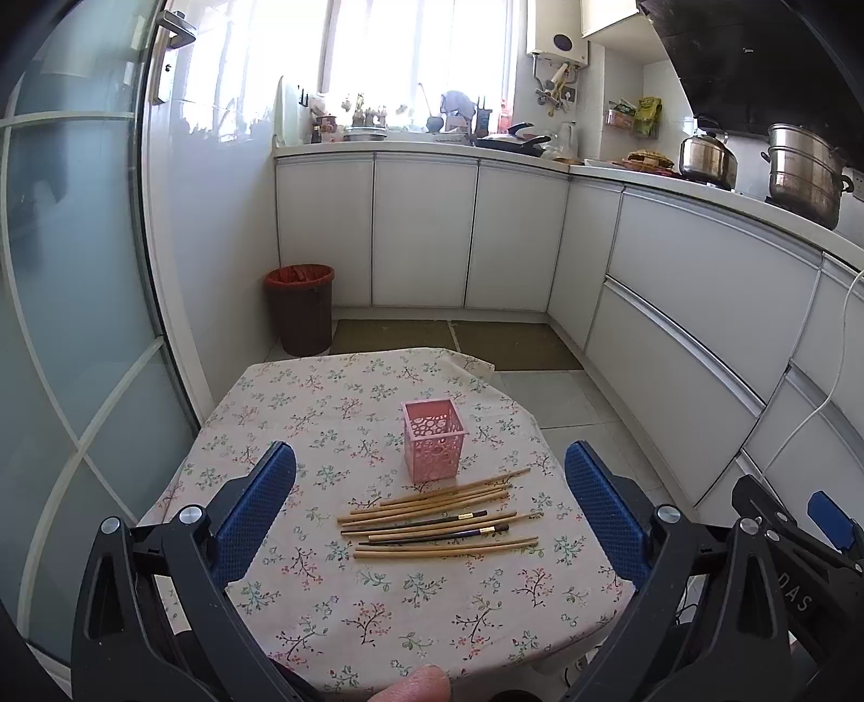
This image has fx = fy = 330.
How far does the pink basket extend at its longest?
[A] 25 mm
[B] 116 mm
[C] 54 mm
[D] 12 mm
B
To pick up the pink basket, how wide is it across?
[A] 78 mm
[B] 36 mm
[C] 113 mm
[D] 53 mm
A
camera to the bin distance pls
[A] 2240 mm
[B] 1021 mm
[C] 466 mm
B
